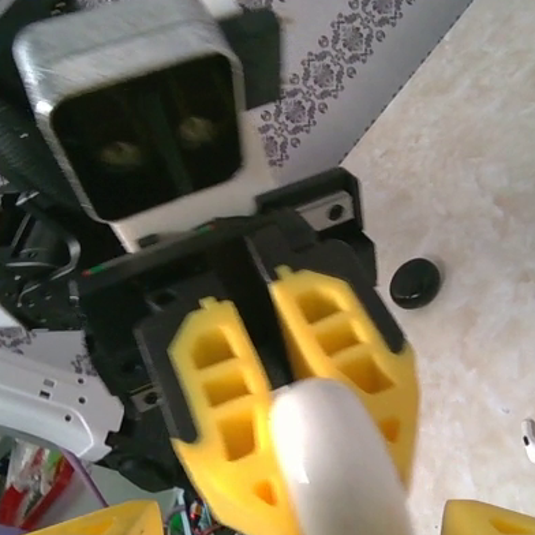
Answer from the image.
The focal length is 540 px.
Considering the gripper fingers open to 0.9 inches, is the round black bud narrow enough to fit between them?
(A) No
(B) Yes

A

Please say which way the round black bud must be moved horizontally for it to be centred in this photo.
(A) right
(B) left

B

